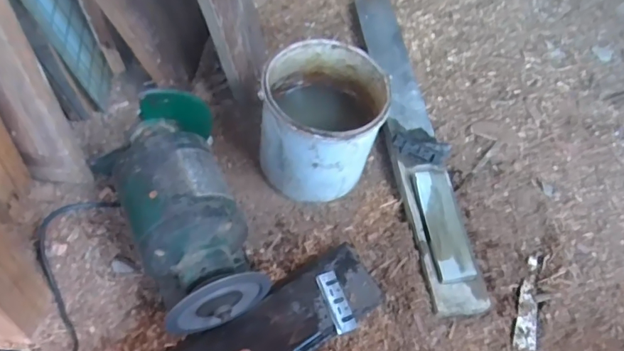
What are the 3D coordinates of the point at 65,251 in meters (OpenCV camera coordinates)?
(-0.348, 0.107, 0.697)

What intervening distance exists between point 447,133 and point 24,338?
2.361 ft

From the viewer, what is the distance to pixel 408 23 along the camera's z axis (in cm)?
101.9

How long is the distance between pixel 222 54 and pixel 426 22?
1.596 feet

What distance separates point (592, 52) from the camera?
3.460 feet

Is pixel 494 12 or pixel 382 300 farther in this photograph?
pixel 494 12

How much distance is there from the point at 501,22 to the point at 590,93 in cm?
24.3

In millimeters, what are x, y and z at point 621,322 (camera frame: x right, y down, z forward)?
(441, 209, 704)

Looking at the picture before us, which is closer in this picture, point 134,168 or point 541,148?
point 134,168

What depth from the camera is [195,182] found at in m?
0.57

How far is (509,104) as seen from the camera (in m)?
0.94

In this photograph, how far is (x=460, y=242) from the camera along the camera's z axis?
2.345ft

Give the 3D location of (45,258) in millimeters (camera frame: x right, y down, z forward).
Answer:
(-369, 115, 685)

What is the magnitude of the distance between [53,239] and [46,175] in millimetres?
113

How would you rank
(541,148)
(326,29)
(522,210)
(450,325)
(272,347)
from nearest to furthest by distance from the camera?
1. (272,347)
2. (450,325)
3. (522,210)
4. (541,148)
5. (326,29)

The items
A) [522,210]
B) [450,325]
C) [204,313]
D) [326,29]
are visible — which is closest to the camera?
[204,313]

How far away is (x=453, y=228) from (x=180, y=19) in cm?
60.2

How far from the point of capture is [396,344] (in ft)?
2.19

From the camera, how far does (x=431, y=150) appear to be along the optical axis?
811 millimetres

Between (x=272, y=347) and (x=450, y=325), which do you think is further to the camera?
(x=450, y=325)

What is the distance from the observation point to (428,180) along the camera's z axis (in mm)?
760

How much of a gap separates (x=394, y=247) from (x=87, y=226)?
17.85 inches

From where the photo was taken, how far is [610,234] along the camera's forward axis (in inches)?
31.13
